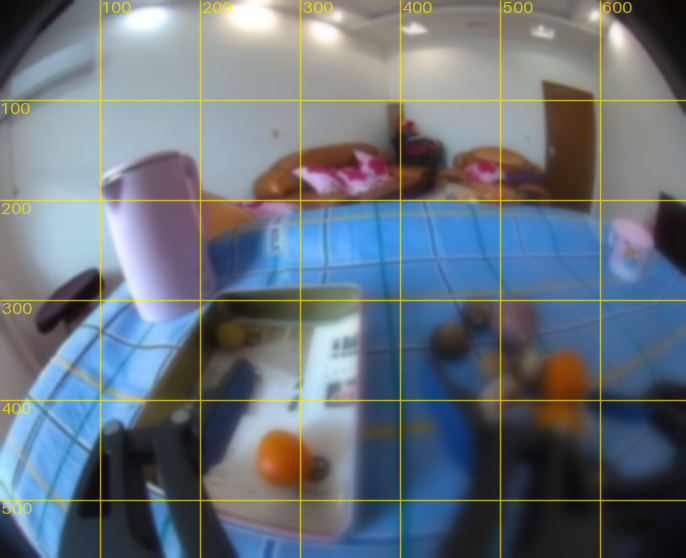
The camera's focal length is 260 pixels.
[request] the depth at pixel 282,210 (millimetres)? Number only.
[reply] 1343
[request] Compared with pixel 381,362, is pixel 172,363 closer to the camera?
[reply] Yes
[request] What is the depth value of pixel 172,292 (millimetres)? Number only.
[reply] 294
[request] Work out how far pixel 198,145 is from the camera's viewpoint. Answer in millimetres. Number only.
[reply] 1729
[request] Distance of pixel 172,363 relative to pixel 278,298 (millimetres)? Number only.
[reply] 118
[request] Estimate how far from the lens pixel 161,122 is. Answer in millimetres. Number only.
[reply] 1392
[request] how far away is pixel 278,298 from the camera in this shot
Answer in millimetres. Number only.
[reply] 251
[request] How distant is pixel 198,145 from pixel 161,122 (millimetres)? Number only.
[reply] 416
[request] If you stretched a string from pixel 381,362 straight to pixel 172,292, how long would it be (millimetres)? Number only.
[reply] 268
